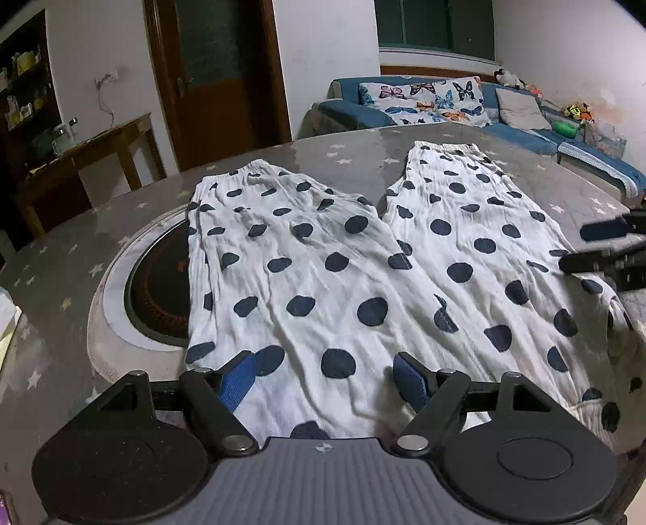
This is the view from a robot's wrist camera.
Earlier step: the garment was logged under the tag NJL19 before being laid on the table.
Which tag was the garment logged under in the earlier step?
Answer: The garment was logged under the tag NJL19.
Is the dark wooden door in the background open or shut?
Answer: The door is shut.
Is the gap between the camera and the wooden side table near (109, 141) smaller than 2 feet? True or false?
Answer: false
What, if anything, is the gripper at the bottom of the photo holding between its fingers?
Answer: Nothing, it is empty
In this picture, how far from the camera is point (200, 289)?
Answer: Its depth is about 0.7 feet.
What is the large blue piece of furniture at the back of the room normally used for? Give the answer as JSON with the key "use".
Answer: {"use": "sitting"}
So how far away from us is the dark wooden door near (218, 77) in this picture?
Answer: Approximately 5.8 feet.
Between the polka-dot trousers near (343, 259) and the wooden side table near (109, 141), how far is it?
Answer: They're about 4.8 feet apart.
